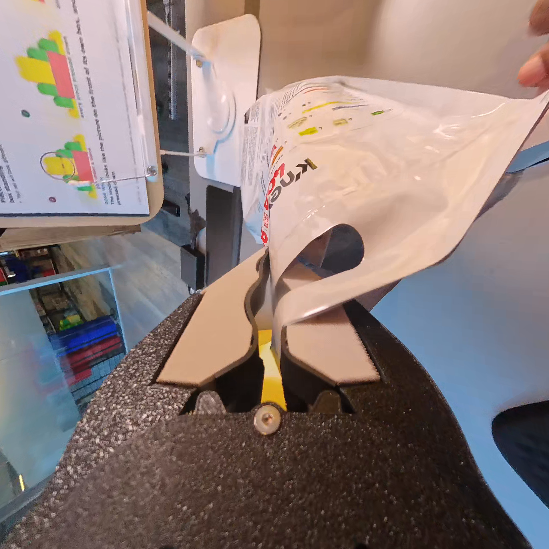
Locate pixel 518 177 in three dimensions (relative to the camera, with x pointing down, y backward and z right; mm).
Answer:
(-85, -204, 216)

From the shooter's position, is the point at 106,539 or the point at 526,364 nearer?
the point at 106,539

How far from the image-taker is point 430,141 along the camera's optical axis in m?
0.102

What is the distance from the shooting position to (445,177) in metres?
0.089

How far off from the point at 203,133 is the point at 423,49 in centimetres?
36.0

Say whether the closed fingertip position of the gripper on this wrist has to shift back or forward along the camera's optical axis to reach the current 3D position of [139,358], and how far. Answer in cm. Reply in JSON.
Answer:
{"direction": "back", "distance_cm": 8.3}

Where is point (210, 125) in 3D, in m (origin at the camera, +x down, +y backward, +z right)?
(-0.268, -0.416, -0.115)

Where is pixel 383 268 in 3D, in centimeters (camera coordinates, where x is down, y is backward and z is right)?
(-0.2, -7.6, 3.6)

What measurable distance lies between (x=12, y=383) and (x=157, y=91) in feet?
14.415

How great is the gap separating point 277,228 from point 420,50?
0.876 ft

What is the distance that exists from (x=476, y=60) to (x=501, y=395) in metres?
0.342

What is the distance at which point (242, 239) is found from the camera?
466 millimetres

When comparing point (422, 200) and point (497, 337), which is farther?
point (497, 337)

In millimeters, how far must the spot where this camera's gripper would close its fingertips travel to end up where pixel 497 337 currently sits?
274

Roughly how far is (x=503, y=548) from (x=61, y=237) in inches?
105.34

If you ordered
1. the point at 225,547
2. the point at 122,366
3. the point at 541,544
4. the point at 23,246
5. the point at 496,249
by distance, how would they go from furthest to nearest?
the point at 23,246 → the point at 541,544 → the point at 496,249 → the point at 122,366 → the point at 225,547

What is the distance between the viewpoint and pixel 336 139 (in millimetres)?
107

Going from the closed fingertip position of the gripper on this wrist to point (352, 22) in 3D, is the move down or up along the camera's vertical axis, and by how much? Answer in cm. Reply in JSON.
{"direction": "up", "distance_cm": 26.1}

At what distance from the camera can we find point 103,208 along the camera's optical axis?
30.7 cm

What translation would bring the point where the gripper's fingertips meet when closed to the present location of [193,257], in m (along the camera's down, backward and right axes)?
(-0.026, -0.403, -0.195)

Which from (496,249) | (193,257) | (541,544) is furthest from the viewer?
(193,257)

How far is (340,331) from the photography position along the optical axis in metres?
0.080

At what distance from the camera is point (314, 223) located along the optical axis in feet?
0.321

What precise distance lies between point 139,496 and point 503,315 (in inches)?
13.09

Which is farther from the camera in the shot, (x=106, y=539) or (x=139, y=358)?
(x=139, y=358)

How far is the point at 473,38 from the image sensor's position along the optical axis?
0.662 feet

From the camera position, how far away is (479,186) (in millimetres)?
82
